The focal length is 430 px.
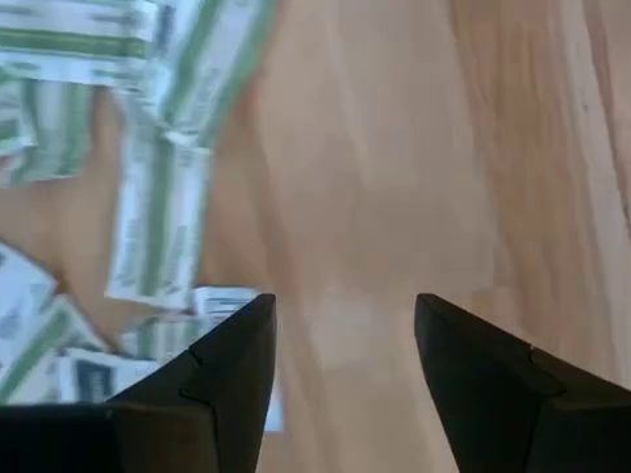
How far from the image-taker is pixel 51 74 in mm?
170

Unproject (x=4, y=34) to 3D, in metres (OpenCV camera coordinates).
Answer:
(-0.127, -0.082, 0.170)

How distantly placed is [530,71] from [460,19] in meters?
0.032

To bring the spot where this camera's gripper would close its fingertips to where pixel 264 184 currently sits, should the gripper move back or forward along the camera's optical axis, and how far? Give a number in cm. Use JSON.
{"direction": "forward", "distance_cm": 6.0}

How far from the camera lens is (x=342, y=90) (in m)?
0.162

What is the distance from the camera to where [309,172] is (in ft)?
0.547

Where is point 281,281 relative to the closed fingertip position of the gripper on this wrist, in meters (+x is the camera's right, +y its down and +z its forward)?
(-0.023, 0.000, 0.064)

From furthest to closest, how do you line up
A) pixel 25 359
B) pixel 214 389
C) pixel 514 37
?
pixel 25 359
pixel 514 37
pixel 214 389

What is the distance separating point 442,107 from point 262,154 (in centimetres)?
7.1

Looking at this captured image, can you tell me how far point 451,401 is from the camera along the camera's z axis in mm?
85

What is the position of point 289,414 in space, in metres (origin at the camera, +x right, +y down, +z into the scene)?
(-0.011, 0.075, 0.179)

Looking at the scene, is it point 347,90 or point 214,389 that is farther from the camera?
point 347,90

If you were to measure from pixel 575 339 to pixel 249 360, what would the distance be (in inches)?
5.59

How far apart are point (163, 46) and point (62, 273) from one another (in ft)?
0.346

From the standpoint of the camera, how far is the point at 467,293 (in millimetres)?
165

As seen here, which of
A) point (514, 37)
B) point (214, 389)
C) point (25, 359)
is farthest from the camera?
point (25, 359)

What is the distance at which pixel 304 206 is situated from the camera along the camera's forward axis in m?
0.169

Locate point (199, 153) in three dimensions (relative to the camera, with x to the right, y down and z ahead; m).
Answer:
(-0.045, -0.033, 0.165)

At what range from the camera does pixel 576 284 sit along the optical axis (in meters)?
0.160

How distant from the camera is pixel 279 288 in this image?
173 millimetres

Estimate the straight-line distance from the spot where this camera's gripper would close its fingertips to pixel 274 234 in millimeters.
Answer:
70

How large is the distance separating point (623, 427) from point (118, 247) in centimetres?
17.4

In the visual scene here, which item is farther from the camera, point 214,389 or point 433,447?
point 433,447

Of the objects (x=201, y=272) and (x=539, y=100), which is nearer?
(x=539, y=100)

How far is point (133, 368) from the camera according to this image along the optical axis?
7.08 inches

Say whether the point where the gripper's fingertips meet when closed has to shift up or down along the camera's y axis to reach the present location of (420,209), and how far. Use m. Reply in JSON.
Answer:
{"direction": "up", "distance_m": 0.029}

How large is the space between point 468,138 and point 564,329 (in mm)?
82
